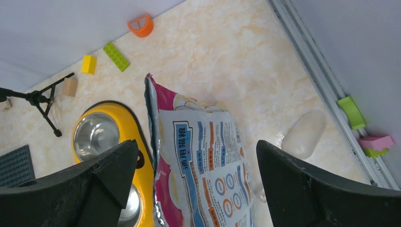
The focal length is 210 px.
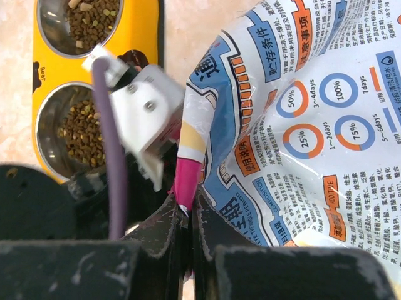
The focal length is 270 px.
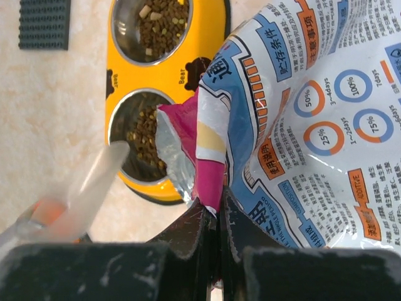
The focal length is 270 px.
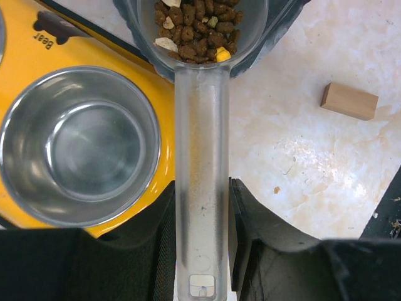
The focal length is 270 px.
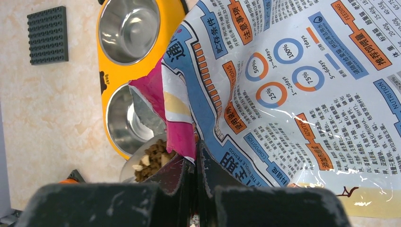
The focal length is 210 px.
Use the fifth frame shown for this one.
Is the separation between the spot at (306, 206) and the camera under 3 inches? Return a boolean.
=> True
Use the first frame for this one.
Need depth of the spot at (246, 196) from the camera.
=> About 13.6 inches
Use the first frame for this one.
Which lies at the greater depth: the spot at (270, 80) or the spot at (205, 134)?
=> The spot at (270, 80)
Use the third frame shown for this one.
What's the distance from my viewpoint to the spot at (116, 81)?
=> About 16.5 inches
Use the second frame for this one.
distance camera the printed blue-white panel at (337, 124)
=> About 8.0 inches
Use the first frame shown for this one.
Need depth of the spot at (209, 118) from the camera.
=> About 11.6 inches
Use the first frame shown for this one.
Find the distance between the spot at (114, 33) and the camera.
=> About 22.4 inches
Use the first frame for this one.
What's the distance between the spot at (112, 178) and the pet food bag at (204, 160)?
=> About 7.1 inches
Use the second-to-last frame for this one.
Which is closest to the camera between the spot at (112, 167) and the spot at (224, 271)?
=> The spot at (224, 271)
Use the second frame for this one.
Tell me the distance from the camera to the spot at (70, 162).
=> About 15.9 inches
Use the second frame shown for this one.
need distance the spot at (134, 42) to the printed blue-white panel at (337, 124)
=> About 10.4 inches
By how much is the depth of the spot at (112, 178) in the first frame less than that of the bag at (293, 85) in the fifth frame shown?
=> 3.6 inches
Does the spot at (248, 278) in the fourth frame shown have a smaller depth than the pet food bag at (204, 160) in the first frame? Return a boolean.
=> True
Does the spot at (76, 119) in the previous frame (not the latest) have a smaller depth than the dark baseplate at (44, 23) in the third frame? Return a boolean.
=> True
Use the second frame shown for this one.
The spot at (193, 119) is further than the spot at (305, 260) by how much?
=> About 3.6 inches
